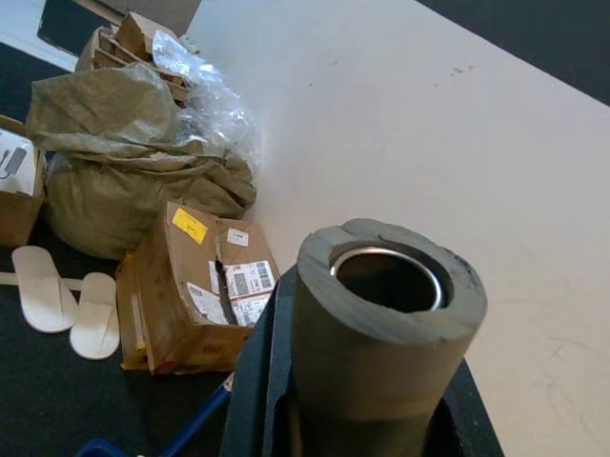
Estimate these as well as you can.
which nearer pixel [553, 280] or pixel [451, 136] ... pixel [553, 280]
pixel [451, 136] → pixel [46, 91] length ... 986 millimeters
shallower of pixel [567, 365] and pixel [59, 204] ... pixel [567, 365]
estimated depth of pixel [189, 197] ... 1075 millimeters
